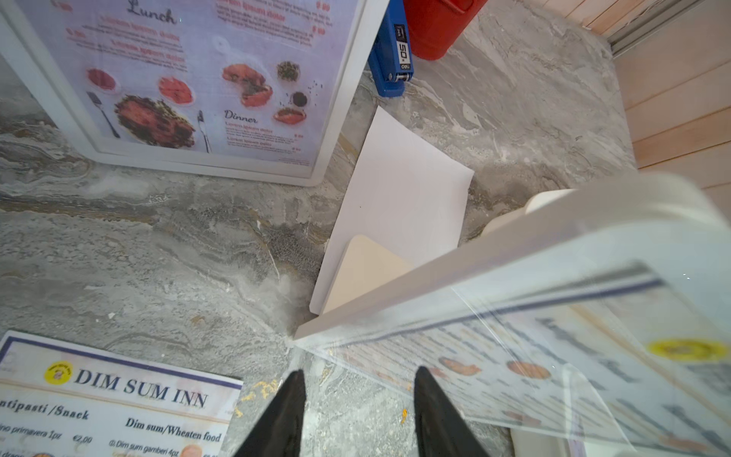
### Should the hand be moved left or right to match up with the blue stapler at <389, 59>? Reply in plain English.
To center on the blue stapler at <389, 59>, the arm must translate right.

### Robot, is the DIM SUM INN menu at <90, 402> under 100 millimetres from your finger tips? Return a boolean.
False

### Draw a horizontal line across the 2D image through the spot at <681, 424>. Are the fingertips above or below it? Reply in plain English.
The fingertips appear above the spot at <681, 424> in the 2D image.

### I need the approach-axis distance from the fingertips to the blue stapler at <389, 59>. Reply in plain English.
The forward distance from the fingertips along the tool axis to the blue stapler at <389, 59> is 23.9 centimetres.

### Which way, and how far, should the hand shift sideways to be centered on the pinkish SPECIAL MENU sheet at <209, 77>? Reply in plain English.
Lining my fingers up with the pinkish SPECIAL MENU sheet at <209, 77> takes a sideways move of 8.0 centimetres to the left.

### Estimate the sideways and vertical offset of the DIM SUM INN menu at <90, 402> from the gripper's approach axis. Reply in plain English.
The alignment correction needed for the DIM SUM INN menu at <90, 402> in the gripper's frame is 17.0 centimetres to the left and 7.3 centimetres down.

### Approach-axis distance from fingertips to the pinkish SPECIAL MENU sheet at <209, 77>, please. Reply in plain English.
The forward distance from the fingertips along the tool axis to the pinkish SPECIAL MENU sheet at <209, 77> is 9.6 centimetres.

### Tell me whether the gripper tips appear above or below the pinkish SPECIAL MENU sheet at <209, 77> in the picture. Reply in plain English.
The gripper tips appear below the pinkish SPECIAL MENU sheet at <209, 77> in the picture.

